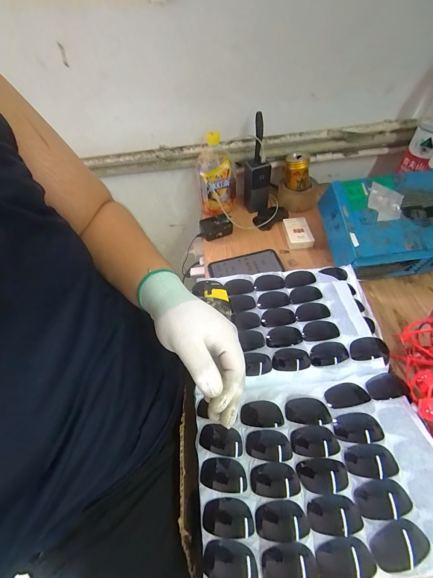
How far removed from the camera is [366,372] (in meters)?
0.367

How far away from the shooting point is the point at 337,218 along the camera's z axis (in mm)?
516

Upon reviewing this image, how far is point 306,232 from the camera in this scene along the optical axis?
0.613m

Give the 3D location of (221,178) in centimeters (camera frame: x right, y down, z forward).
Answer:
(1.3, -26.6, 61.1)

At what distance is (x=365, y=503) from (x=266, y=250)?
0.462 meters

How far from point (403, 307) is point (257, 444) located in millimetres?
402

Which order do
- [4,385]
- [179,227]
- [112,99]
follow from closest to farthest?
[4,385] → [112,99] → [179,227]

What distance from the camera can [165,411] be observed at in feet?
1.139

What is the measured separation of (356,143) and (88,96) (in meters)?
0.656

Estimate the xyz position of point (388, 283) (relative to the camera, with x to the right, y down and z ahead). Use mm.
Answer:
(366, -12, 538)

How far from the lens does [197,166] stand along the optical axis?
0.639 meters

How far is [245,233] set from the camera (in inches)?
25.42

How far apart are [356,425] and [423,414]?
3.00 inches

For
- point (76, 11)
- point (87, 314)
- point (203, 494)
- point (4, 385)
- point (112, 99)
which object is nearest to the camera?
point (4, 385)

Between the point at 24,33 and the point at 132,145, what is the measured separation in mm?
248

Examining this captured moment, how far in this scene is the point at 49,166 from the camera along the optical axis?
0.244 m

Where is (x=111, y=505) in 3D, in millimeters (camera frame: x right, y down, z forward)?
(-133, 272, 319)

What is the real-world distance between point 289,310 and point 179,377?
0.207 metres

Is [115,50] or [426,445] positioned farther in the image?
[115,50]

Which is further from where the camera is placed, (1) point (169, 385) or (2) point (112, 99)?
(2) point (112, 99)

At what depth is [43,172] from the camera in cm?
24.0

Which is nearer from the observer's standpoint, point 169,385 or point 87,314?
point 87,314

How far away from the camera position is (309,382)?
0.375 meters
